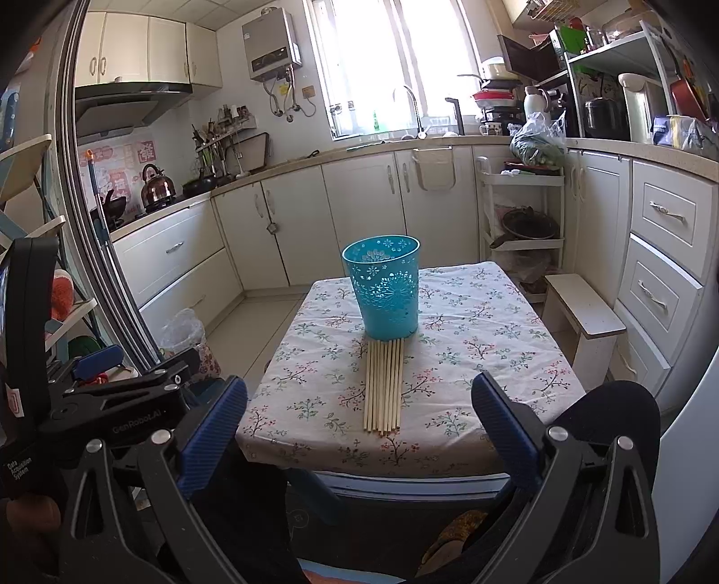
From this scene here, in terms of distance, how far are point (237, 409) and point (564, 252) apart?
51.30 inches

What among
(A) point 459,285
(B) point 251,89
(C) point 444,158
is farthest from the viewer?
(B) point 251,89

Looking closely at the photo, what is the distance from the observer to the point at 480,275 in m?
0.624

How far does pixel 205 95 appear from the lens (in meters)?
1.457

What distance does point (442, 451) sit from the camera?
278 mm

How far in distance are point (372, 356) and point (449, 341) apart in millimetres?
133

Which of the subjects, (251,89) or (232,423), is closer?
(232,423)

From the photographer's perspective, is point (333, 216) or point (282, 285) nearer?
point (333, 216)

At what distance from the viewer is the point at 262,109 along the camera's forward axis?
1548 millimetres

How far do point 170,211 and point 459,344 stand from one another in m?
1.439

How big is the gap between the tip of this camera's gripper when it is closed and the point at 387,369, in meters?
0.301

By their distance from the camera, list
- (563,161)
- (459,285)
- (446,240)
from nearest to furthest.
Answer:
(459,285)
(563,161)
(446,240)

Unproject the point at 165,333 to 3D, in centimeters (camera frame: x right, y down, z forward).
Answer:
(-83.1, 14.0, 96.0)

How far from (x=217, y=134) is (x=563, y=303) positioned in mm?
2315

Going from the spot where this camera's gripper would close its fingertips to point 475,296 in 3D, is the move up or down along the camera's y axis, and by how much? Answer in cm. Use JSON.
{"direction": "up", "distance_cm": 4.5}

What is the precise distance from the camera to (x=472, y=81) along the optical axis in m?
1.264

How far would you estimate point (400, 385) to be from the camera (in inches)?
15.16

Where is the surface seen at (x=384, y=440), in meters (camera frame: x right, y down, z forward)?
(0.030, 0.168, 0.304)

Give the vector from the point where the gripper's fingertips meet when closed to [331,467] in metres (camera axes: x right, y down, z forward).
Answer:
(-0.039, 0.181, 0.183)

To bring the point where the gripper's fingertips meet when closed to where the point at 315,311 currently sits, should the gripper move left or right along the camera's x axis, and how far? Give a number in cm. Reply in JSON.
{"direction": "left", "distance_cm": 10.1}

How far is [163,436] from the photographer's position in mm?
61

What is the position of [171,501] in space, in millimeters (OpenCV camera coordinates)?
(-44, 46, 39)

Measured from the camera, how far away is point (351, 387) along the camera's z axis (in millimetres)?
398

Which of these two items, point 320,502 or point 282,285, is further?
point 282,285

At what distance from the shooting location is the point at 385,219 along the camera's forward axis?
133.1 cm

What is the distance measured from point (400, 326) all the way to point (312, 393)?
184 millimetres

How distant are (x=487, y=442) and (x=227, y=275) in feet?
5.561
